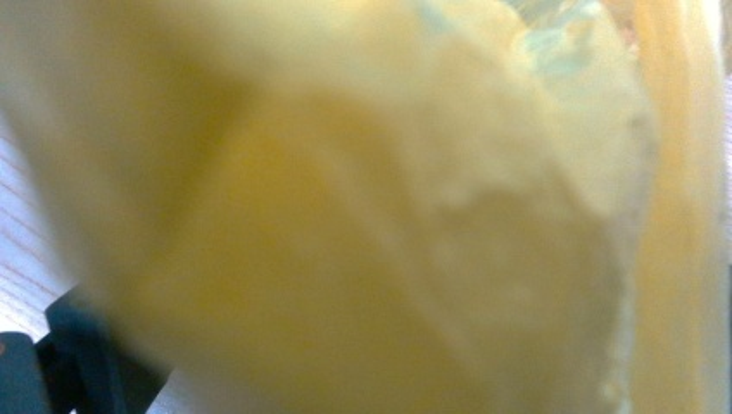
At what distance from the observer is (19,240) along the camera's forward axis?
0.090m

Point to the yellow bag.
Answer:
(389, 214)
